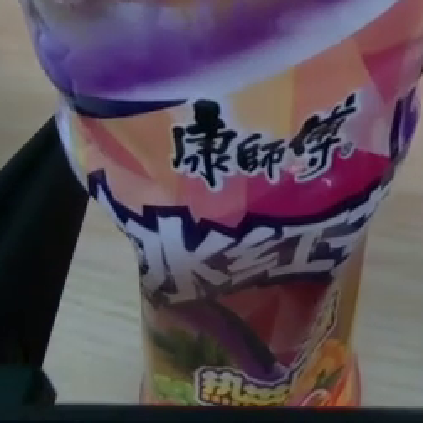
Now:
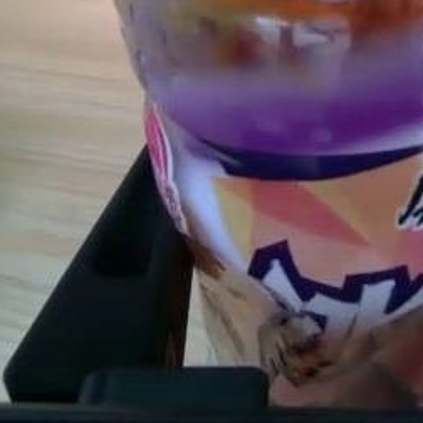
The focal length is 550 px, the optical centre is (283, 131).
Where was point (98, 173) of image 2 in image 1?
hidden
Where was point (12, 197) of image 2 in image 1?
hidden
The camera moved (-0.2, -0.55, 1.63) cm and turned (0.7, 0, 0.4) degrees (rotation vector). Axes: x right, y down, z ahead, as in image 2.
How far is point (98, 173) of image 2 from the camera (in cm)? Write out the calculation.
In image 1: hidden, so can't triangulate
Estimated depth ≈ 27.0 cm
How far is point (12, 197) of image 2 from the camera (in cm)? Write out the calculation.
In image 1: hidden, so can't triangulate
Estimated depth ≈ 25.8 cm
